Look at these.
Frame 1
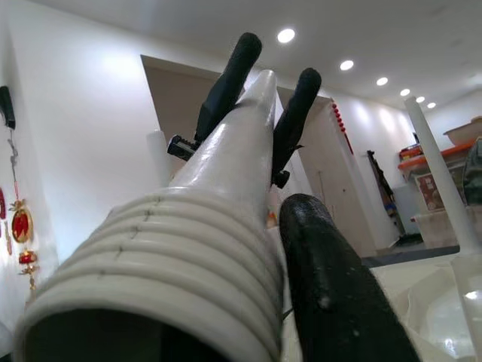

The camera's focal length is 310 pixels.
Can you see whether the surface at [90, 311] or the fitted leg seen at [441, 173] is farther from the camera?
The fitted leg seen at [441, 173]
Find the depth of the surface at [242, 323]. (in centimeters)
6.1 centimeters
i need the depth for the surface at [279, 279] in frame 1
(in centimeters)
7.5 centimeters
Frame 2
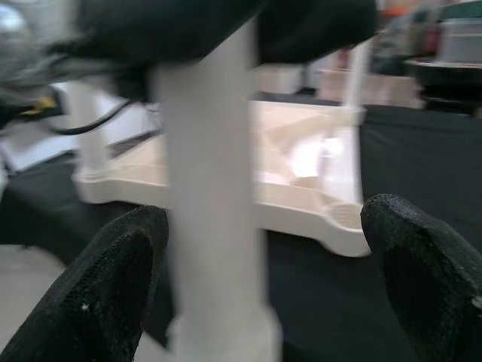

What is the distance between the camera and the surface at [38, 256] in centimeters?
45.5 centimeters
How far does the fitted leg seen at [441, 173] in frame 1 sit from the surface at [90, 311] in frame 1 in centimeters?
76.7 centimeters
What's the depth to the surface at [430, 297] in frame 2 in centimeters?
6.7 centimeters
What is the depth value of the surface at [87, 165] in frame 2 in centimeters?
40.0 centimeters
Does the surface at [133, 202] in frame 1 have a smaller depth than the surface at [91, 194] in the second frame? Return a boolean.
True
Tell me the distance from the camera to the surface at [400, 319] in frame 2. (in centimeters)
8.0 centimeters
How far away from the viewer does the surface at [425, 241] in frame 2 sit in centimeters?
6.9 centimeters
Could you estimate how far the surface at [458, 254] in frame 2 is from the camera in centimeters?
6.3 centimeters
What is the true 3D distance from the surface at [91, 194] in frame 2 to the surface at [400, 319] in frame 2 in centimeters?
40.9 centimeters
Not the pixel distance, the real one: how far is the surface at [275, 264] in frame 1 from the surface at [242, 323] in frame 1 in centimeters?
2.0 centimeters
